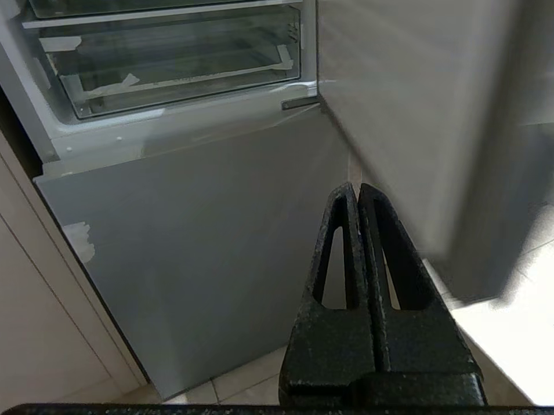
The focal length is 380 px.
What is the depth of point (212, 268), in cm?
83.1
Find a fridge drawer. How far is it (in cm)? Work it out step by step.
Position in the image: (134, 63)
Edge pixels: (54, 74), (299, 49)
Size in pixels = √((299 - 54)² + (74 - 49)²) = 246 px
True size ≈ 41.9 cm
Distance = focal length · true size / size in pixels = 380 · 41.9 / 246 = 64.7 cm
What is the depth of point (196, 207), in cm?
72.9
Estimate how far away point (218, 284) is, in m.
0.866
